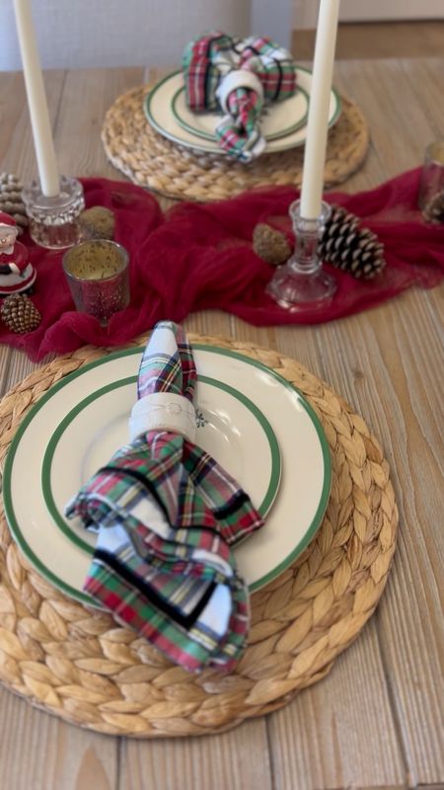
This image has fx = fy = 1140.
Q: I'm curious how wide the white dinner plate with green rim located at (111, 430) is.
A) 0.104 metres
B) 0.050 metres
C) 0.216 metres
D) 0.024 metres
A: C
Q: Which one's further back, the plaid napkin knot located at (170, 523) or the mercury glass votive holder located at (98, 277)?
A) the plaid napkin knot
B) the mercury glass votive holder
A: B
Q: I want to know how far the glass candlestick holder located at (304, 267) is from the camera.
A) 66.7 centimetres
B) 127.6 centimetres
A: B
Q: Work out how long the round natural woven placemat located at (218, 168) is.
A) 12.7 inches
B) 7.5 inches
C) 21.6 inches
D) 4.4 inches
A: A
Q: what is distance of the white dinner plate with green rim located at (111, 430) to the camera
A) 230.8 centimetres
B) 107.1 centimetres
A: B
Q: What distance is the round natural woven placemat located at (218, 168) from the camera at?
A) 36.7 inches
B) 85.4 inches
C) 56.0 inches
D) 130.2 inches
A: C
